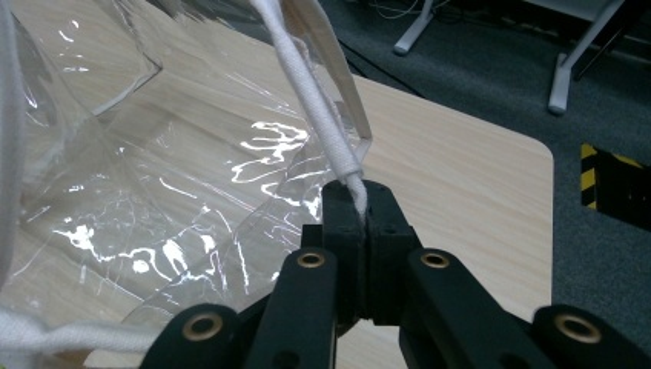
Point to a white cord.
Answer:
(310, 100)

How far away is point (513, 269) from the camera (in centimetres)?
30.1

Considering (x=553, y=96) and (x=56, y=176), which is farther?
(x=553, y=96)

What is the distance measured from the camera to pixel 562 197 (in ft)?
3.939

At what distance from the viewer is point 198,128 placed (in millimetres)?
367

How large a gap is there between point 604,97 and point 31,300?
2.110 metres

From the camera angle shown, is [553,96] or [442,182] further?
[553,96]

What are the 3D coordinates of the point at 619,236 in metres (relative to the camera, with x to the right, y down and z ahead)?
(0.997, 0.175, 1.121)

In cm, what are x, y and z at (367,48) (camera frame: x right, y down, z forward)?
(21.0, -66.6, 163.7)

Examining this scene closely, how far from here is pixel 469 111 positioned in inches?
56.42

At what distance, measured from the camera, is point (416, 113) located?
0.417 metres

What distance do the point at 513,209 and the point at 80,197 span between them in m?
0.420

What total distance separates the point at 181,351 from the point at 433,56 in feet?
5.974

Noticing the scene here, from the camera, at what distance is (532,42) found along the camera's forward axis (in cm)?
183.5

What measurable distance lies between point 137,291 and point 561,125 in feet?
5.558

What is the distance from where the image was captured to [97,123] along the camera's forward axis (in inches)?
13.96

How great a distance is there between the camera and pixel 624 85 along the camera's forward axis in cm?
166.3
